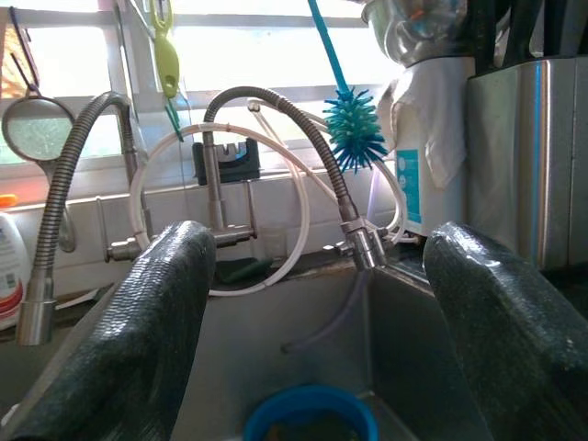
what's the real distance the spot at pixel (x=508, y=147) to the spot at pixel (x=78, y=241)
No need to be exact. Use a full sentence. Taking depth into account, the spot at pixel (x=508, y=147) and the spot at pixel (x=78, y=241) are 51cm apart.
Of the spot at pixel (x=546, y=223) and the spot at pixel (x=99, y=175), is the latter farther from the camera? Yes
I want to know how far the spot at pixel (x=163, y=61) is from the spot at pixel (x=99, y=175). No need to be exact. Use a full sentence. The spot at pixel (x=163, y=61) and the spot at pixel (x=99, y=175) are 20cm apart.
Please tell me the depth of the spot at pixel (x=211, y=175) as seen from the camera. No need to be exact. Use a full sentence. The spot at pixel (x=211, y=175) has a depth from the camera of 46cm.
Find the distance between the spot at pixel (x=78, y=241) and the camera. No need to be exact. Answer in a sentence. The distance from the camera to the spot at pixel (x=78, y=241) comes out to 45cm.
depth of the spot at pixel (x=421, y=216)
No need to be exact. Use a full sentence. From the viewpoint of this photo, the spot at pixel (x=421, y=216) is 48cm away.
In this picture, how far from the camera is the spot at pixel (x=163, y=61)? No need to be exact. Tell me briefly. The depth of the spot at pixel (x=163, y=61) is 41cm.
